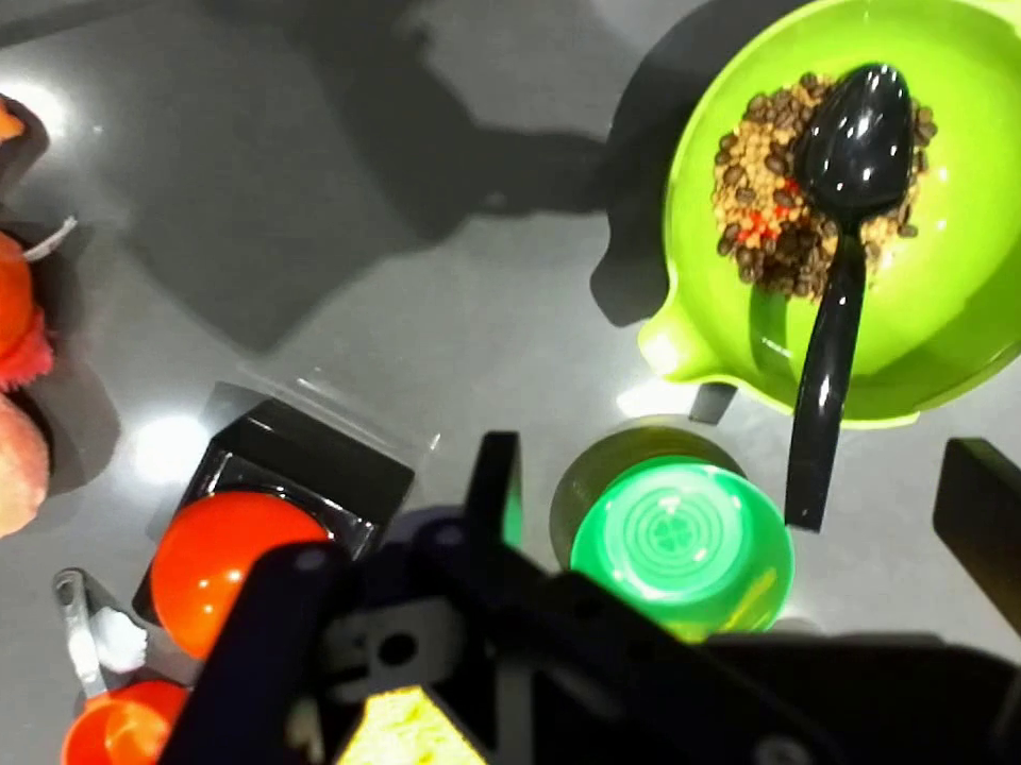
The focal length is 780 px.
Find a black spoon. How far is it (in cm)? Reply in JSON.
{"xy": [842, 299], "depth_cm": 34.9}
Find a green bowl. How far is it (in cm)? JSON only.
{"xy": [1015, 243], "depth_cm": 38.4}
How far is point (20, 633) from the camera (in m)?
0.478
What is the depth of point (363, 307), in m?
0.429
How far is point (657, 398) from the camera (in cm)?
44.3
